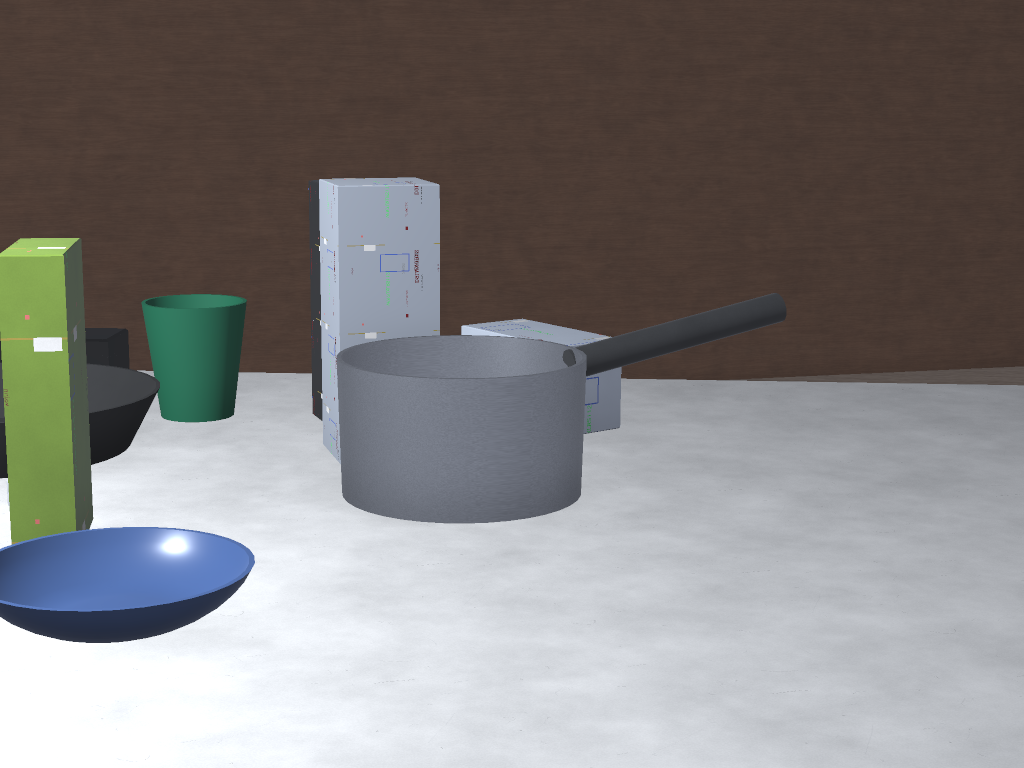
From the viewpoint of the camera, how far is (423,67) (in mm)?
4623

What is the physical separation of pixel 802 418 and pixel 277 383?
1.565 ft

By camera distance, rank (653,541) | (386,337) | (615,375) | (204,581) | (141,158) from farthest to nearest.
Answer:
(141,158)
(615,375)
(386,337)
(653,541)
(204,581)

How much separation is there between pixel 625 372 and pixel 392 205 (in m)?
3.770

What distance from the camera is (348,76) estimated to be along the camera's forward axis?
4.575 meters

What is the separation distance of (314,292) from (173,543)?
455mm

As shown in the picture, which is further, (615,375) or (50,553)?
(615,375)

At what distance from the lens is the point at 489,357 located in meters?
1.221

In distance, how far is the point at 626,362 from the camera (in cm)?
118.2

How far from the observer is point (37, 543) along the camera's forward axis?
3.041 ft

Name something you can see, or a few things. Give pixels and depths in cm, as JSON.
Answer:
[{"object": "pot", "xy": [489, 422], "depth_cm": 106.5}, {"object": "box", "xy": [45, 387], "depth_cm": 96.9}]

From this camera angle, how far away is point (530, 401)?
1074 millimetres

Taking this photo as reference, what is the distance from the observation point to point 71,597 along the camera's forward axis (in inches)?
35.94

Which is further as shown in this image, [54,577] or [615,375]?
[615,375]

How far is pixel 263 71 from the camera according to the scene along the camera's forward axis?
4.514 m

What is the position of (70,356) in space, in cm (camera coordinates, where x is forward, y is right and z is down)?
(97.7, -25.7, -1.6)

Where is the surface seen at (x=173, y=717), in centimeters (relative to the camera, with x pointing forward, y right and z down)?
(75.9, -15.3, 15.1)

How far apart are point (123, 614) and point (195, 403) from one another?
0.561 m
